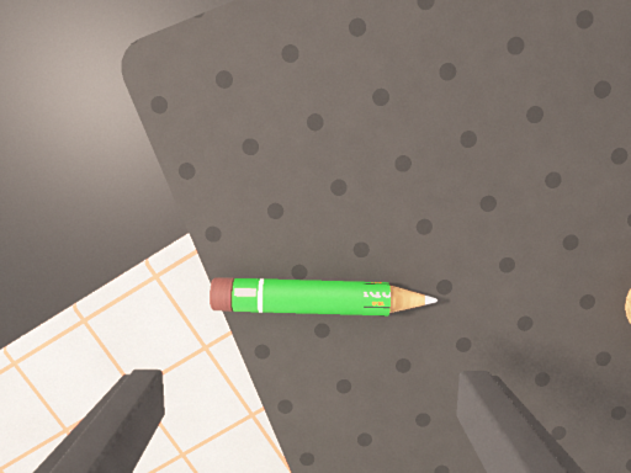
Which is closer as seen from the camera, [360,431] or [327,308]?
[327,308]

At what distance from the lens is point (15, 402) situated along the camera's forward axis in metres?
0.270

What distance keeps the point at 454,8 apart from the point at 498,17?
2.3cm

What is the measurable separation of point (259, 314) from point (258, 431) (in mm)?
71

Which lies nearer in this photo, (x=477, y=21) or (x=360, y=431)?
(x=477, y=21)

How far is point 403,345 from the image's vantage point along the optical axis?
0.868 ft

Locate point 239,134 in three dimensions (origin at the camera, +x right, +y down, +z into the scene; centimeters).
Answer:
(-3.9, -5.2, 24.4)

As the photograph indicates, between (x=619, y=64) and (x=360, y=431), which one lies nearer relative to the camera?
(x=619, y=64)

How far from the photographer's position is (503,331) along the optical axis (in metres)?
0.264

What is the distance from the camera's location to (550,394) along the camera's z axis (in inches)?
10.65

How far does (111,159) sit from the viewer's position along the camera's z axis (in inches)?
35.08

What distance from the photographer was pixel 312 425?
273 millimetres

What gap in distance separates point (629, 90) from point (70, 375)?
1.096ft

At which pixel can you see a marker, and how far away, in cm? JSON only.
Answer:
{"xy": [311, 297], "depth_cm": 24.1}

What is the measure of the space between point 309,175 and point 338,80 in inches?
1.95

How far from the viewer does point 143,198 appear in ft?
2.968

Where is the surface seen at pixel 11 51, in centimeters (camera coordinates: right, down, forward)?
(-54.6, -33.3, 85.6)

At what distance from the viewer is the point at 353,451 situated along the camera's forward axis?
0.906 ft
